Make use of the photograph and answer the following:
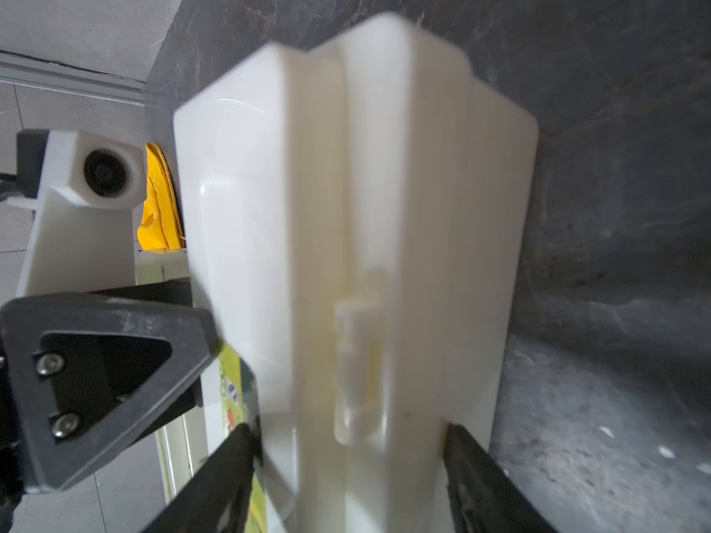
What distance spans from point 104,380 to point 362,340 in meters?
0.11

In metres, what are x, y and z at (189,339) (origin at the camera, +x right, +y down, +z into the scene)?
(-0.054, 0.022, 0.099)

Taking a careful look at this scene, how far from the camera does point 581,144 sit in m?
0.09

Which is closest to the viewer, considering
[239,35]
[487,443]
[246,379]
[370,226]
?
[370,226]

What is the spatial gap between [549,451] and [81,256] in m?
0.20

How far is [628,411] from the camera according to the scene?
0.299 feet

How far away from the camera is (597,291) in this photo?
9.3 cm

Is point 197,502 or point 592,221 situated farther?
point 592,221

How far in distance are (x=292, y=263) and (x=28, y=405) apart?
120 millimetres

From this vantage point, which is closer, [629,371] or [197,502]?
[197,502]

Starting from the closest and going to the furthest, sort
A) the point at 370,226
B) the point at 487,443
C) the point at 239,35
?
the point at 370,226 → the point at 487,443 → the point at 239,35

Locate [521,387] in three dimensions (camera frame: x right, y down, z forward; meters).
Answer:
(0.064, 0.044, 0.114)

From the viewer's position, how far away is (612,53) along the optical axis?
0.09 meters

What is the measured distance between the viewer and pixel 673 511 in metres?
0.09

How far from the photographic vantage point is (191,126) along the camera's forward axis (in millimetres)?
92

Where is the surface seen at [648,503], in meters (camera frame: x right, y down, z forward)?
(0.090, 0.068, 0.090)

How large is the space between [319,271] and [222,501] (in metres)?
0.06

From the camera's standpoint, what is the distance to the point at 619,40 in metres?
0.08

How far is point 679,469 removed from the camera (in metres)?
0.08

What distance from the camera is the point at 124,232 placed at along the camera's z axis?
0.439 feet

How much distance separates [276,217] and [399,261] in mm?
27

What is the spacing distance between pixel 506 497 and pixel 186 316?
3.90 inches
